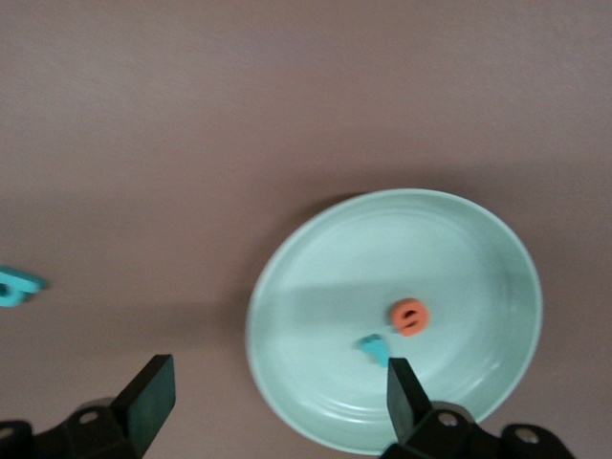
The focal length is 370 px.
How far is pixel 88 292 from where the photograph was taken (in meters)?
0.255

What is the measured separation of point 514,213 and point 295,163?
0.516ft

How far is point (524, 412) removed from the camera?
0.995ft

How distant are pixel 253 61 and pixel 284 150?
5.6cm

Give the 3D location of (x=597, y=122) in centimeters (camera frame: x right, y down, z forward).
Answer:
(19.2, -7.2, 24.3)

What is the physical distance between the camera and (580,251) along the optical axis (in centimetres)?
26.7

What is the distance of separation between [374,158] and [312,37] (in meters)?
0.082

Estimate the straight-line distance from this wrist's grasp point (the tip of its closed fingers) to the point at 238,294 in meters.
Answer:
0.106

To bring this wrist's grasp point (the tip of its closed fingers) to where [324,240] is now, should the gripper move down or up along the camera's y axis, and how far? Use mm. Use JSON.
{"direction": "up", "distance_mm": 54}

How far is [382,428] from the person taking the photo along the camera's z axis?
0.929ft

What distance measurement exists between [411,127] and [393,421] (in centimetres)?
17.4

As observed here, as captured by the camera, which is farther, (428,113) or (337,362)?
(337,362)

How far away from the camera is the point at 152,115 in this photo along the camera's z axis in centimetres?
22.8

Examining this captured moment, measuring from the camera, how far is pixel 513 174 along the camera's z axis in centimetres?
25.0

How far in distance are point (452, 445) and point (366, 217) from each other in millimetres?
161

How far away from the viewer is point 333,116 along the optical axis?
9.18 inches

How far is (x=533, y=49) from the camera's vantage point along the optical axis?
229 millimetres

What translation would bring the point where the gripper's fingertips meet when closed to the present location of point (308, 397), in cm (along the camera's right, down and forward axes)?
(1.1, 6.4, 11.0)

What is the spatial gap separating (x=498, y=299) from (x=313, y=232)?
14.3cm

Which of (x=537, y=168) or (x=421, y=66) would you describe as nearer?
(x=421, y=66)

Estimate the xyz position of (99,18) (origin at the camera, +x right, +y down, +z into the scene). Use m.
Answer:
(-0.121, -0.123, 0.212)

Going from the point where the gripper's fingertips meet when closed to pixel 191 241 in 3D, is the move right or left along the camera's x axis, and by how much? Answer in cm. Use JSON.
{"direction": "left", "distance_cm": 6.8}

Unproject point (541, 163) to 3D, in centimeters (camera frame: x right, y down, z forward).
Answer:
(15.8, -4.6, 24.9)

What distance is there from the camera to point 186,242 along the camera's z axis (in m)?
0.250

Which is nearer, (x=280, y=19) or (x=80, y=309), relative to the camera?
(x=280, y=19)
